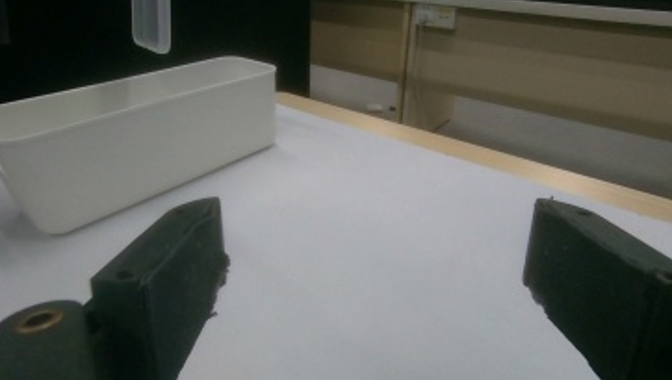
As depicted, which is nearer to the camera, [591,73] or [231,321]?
[231,321]

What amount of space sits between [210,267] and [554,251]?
0.076m

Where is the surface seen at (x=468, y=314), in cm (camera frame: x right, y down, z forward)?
(9.3, 8.7, 28.1)

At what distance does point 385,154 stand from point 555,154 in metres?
1.906

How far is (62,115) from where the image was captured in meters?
0.382

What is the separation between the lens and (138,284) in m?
0.063

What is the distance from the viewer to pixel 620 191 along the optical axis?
486mm

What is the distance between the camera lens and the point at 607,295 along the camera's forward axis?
74 mm

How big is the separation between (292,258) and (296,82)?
133.3cm

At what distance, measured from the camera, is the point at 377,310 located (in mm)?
284

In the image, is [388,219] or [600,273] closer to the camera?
[600,273]

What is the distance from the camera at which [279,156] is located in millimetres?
483

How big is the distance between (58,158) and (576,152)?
7.301 feet

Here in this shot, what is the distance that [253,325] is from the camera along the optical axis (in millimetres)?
271

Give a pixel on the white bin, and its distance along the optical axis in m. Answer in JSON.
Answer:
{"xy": [121, 147], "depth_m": 0.353}

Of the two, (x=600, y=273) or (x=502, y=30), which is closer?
(x=600, y=273)

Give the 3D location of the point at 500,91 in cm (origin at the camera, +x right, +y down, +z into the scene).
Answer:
(71.9, -43.1, 175.8)

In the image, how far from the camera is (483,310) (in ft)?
0.933
